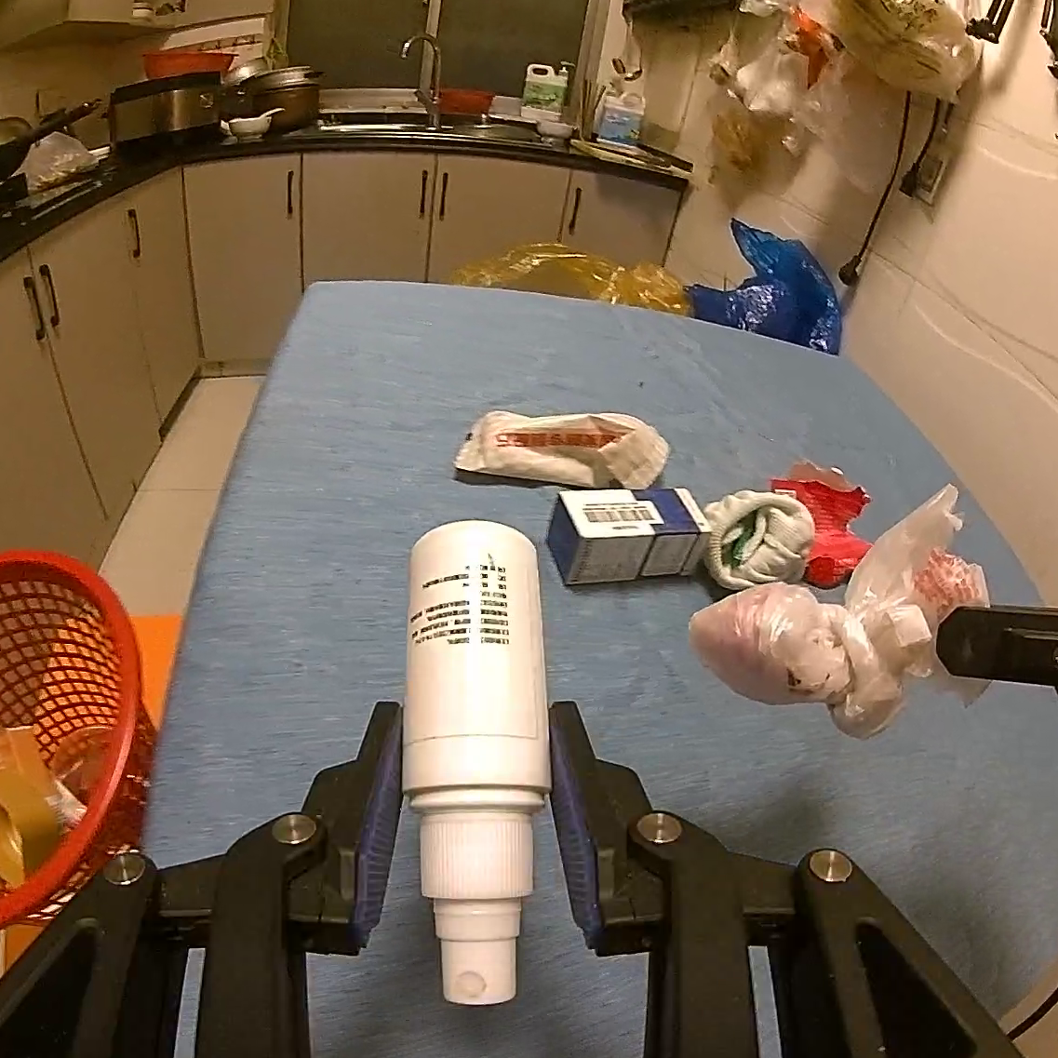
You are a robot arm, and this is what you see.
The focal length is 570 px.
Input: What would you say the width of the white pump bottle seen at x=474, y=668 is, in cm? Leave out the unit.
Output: 2.7
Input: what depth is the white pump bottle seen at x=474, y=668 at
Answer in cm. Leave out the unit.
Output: 10.7
